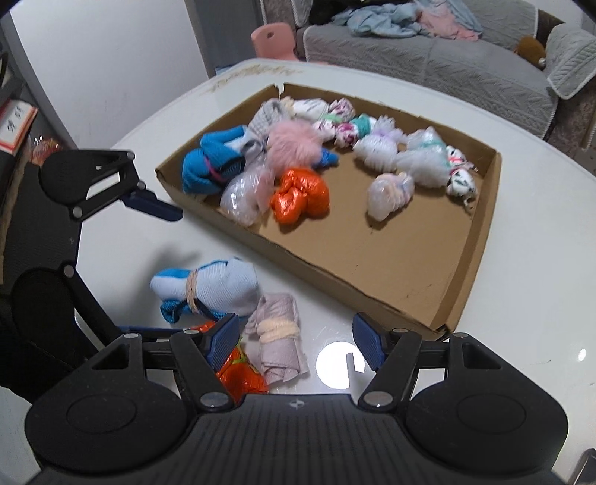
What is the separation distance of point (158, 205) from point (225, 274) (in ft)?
0.25

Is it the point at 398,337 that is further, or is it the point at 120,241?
the point at 120,241

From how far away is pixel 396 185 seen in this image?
235 mm

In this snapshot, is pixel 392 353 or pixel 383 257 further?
pixel 383 257

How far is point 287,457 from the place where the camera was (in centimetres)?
3.9

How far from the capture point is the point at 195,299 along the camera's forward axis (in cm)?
19.3

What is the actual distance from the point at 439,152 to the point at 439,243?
0.303 feet

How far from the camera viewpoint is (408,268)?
0.22 meters

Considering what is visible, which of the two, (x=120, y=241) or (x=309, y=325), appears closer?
(x=309, y=325)

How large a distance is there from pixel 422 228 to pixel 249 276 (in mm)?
162

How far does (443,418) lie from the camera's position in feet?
0.14

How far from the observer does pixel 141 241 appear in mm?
283

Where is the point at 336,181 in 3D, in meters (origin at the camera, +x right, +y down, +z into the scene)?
(0.041, -0.079, 0.283)

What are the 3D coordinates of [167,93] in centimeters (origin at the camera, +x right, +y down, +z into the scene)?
(-65.0, -81.4, 109.6)

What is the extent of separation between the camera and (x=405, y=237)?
0.24 metres

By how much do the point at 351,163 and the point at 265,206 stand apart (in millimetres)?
115

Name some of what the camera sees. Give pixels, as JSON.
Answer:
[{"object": "cream tie", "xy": [277, 336]}]

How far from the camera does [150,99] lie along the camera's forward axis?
1.04 meters
